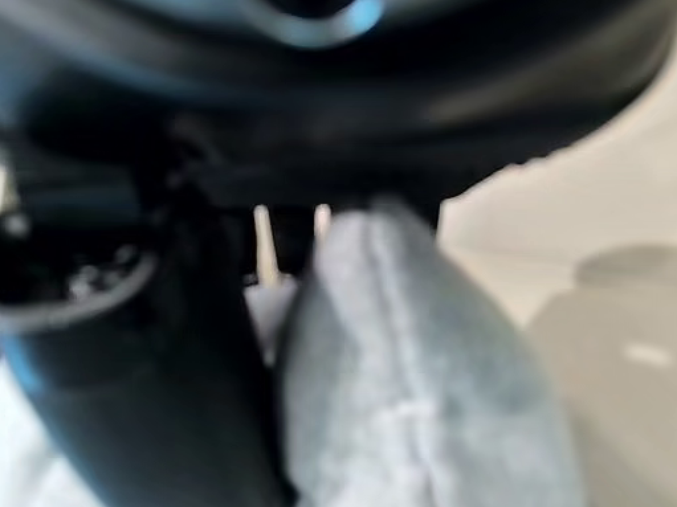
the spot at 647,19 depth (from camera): 5.2 cm.
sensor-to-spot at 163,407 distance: 6.6 cm.
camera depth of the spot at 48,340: 5.7 cm.
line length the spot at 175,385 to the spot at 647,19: 8.5 cm.
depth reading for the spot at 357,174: 7.1 cm.
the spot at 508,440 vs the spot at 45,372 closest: The spot at 45,372.
